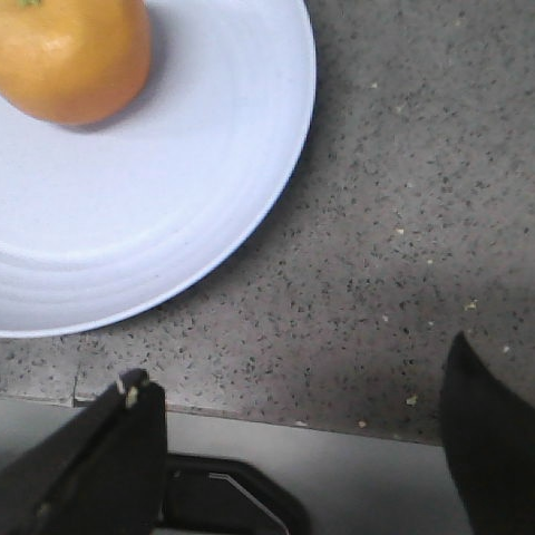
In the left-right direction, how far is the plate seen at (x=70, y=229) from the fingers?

left: 0.104 m

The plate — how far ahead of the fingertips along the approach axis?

0.142 m

